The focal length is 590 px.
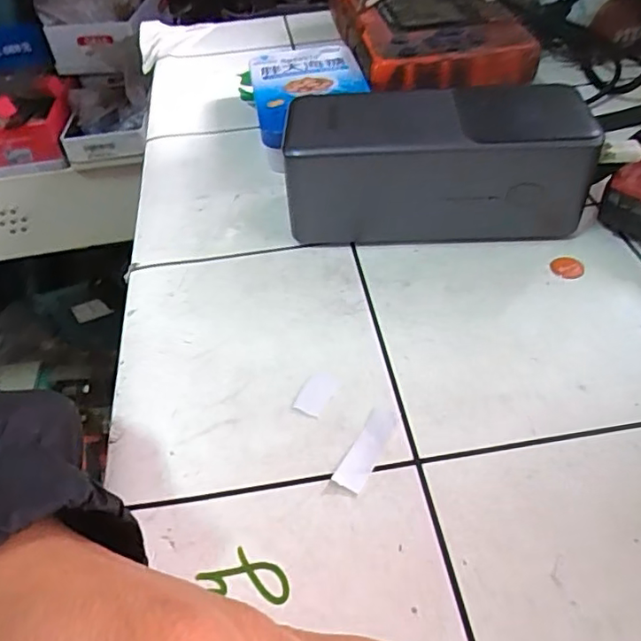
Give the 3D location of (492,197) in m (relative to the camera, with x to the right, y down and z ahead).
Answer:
(0.073, -0.052, 0.250)

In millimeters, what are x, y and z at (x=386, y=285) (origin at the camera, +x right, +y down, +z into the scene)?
(28, -15, 253)

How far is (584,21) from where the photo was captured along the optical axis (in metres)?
0.38

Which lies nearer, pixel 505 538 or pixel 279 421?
pixel 505 538

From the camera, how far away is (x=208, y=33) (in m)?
0.47

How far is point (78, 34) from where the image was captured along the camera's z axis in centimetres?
63.1

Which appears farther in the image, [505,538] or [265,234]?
[265,234]

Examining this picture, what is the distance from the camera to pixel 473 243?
0.27 meters

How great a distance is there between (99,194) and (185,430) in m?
0.49

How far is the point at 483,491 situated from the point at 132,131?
52.7cm

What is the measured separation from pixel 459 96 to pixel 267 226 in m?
0.10

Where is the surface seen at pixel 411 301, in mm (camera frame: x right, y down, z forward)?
(38, -8, 245)

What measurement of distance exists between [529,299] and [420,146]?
0.251ft

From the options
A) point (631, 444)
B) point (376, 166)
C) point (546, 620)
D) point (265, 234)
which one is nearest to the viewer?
point (546, 620)

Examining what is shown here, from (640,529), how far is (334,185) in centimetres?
16.6

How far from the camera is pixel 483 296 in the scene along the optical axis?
0.24 meters

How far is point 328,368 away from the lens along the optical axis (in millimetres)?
223

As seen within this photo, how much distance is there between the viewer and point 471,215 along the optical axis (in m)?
0.26

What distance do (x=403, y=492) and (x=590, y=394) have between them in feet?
0.25

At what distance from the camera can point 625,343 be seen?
22.4cm

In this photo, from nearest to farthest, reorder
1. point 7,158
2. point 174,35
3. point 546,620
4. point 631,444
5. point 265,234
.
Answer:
point 546,620 < point 631,444 < point 265,234 < point 174,35 < point 7,158

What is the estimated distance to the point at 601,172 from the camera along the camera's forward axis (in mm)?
263

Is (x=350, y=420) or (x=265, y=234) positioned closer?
(x=350, y=420)
